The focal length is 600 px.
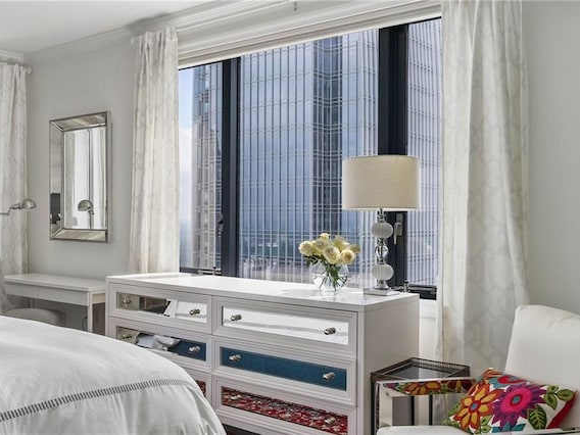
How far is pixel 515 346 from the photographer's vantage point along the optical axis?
232 centimetres

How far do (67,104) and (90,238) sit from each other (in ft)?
3.86

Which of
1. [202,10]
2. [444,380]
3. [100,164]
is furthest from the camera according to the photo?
[100,164]

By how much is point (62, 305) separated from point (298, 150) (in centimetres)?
259

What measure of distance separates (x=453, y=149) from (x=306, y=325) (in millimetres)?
1104

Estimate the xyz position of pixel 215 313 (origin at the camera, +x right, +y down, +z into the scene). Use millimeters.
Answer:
(-395, 515, 3201)

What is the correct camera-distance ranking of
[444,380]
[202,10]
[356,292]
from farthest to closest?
[202,10] → [356,292] → [444,380]

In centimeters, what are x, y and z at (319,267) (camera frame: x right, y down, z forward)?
(15, 26, 311)

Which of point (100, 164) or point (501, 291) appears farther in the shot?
point (100, 164)

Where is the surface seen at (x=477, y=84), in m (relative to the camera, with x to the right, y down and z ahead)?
(0.88, -0.62, 2.84)

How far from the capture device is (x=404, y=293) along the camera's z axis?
3041 mm

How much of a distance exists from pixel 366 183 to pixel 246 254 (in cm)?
149

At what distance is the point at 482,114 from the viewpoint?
2.83m

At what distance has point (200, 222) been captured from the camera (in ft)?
14.2

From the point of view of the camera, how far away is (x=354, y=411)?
2665 mm

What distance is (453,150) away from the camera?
293 cm

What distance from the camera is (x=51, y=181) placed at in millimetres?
5081

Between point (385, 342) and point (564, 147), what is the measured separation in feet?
3.90

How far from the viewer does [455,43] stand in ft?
9.59

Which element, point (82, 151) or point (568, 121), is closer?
point (568, 121)

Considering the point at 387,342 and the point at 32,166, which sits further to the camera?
the point at 32,166

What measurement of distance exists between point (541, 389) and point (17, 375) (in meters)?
1.66

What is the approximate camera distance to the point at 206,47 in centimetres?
406
